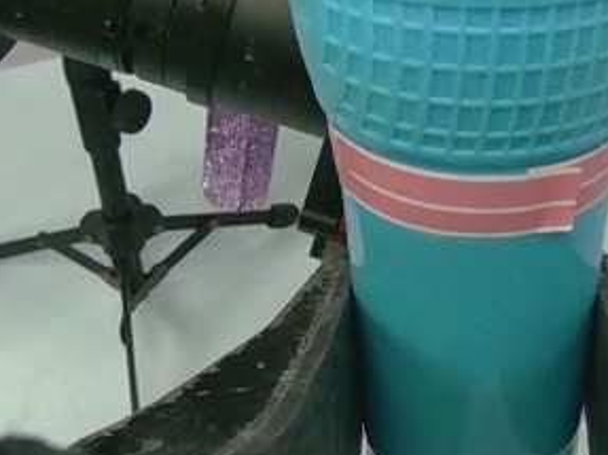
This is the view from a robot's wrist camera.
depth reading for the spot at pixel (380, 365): 115 millimeters
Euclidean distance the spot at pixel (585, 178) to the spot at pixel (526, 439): 39 millimeters
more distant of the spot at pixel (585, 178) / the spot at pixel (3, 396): the spot at pixel (3, 396)
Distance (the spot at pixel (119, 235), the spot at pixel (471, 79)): 451 millimeters
